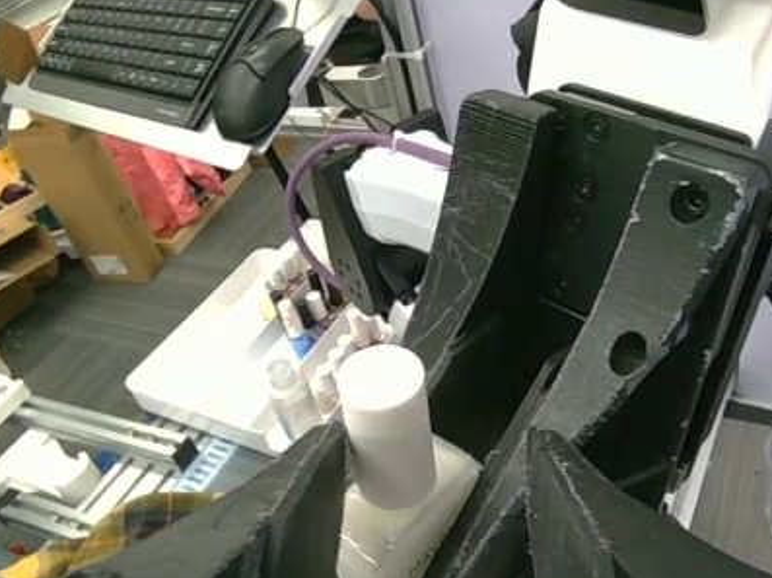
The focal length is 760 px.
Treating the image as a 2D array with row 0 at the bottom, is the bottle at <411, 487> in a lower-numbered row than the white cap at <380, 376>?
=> yes
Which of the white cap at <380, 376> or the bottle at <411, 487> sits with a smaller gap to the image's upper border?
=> the white cap
